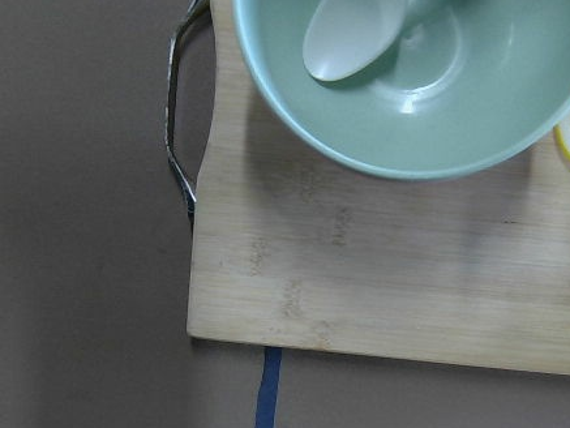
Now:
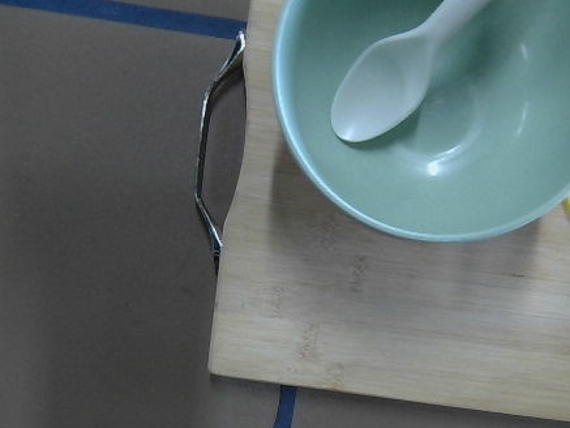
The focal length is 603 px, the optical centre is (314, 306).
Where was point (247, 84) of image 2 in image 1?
[215, 26]
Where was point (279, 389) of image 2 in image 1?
[263, 351]
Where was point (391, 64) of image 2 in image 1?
out of view
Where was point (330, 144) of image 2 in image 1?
[303, 84]
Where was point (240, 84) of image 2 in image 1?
[210, 26]
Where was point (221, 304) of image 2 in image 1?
[197, 263]
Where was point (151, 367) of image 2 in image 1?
[129, 332]
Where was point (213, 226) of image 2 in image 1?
[186, 180]
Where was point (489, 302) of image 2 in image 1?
[480, 251]
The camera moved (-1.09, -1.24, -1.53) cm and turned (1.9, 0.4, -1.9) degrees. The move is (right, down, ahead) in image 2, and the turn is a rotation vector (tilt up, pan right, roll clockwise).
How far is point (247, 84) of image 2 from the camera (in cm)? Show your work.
In image 1: (215, 26)
Lens distortion: small
Without the rotation = (215, 26) rotated by (-1.9, -0.4, 1.9) degrees = (221, 47)
Parallax in y = 47 - 84 = -37 px
Pixels from centre = 47 - 306 = -259 px
Depth = (focal length * move down - pixels from centre * move ahead) / parallax = (603 * (-1.24) - (-259) * (-1.53)) / (-37) = (-747.72 - 396.27) / (-37) = -1143.99 / (-37) = 30.9 cm
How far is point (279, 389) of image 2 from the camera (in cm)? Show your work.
In image 1: (263, 351)
Lens distortion: small
Without the rotation = (263, 351) rotated by (-1.9, -0.4, 1.9) degrees = (257, 369)
Parallax in x = 257 - 279 = -22 px
Pixels from centre = 257 - 314 = -57 px
Depth = (focal length * move right - pixels from centre * move ahead) / parallax = (603 * (-1.09) - (-57) * (-1.53)) / (-22) = (-657.27 - 87.21) / (-22) = -744.48 / (-22) = 33.8 cm
